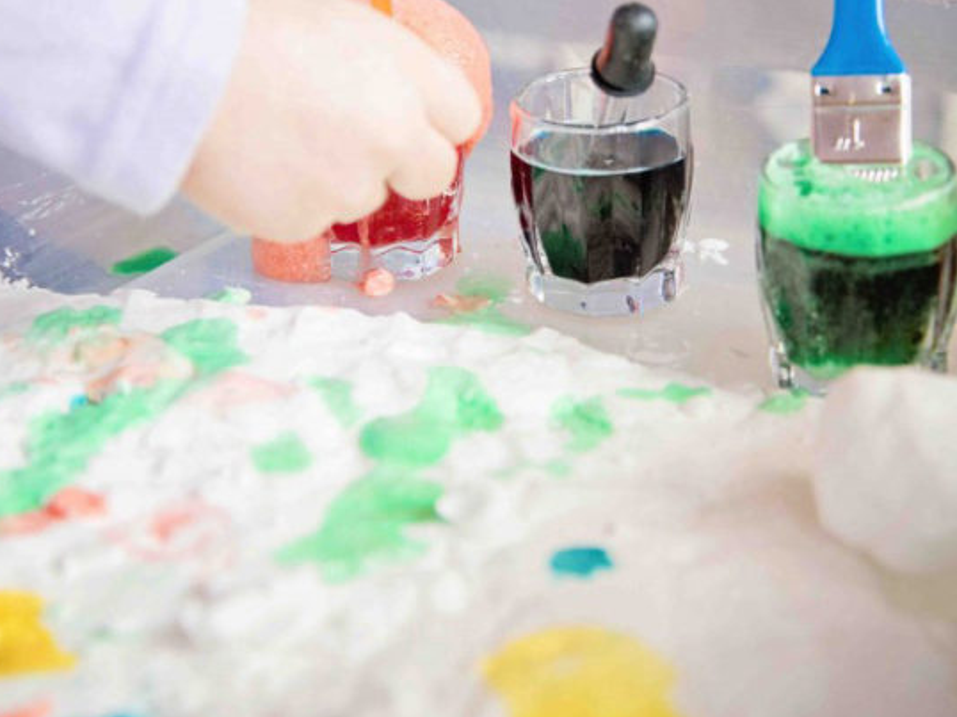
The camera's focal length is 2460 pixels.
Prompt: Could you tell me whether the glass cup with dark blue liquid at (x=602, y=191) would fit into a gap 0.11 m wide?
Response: Yes

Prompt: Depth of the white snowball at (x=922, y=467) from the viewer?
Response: Roughly 0.535 m

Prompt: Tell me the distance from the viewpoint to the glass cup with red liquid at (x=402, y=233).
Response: Roughly 0.689 m

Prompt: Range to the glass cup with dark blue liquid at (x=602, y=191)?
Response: Roughly 0.647 m

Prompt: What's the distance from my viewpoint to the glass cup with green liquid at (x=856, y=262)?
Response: Roughly 0.592 m

